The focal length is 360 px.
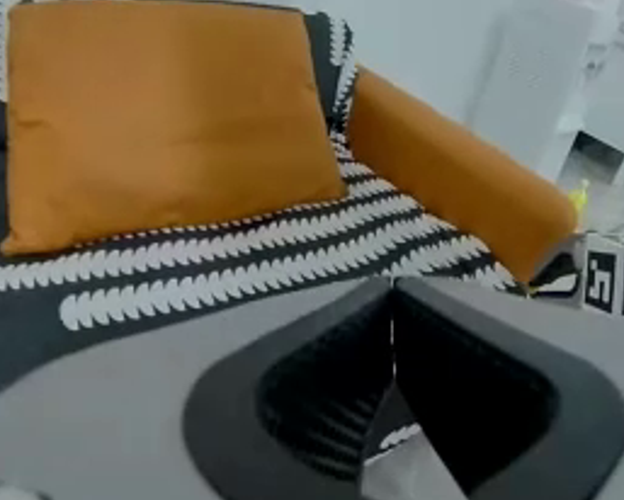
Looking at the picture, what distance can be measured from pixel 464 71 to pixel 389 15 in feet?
1.450

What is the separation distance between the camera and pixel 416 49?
37.52 inches

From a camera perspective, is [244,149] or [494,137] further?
[494,137]

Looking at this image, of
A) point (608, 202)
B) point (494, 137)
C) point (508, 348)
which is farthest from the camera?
point (608, 202)

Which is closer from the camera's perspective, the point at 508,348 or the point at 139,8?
the point at 508,348

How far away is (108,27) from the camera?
482mm

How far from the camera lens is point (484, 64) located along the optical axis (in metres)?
1.134

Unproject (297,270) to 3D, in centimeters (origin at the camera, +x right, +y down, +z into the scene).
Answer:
(-2.1, 2.9, 54.8)

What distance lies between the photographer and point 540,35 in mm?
877

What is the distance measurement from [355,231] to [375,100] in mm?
334

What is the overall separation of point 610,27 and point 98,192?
54.93 inches

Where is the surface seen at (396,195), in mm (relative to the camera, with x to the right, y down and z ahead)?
(162, -100, 702)

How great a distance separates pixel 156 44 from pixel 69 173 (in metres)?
0.233

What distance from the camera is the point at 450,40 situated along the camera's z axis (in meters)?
0.984

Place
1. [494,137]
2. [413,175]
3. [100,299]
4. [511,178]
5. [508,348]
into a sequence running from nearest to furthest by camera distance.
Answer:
[508,348] → [100,299] → [511,178] → [413,175] → [494,137]

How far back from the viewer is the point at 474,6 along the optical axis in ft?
3.023

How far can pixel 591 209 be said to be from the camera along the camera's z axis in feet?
5.169

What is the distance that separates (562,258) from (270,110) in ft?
1.605

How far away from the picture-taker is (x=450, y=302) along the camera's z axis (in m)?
0.094

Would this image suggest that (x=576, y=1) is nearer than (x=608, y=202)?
Yes

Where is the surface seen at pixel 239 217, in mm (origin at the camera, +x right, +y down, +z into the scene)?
(-114, -48, 596)

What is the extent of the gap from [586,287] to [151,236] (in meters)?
0.540

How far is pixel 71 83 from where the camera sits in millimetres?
467
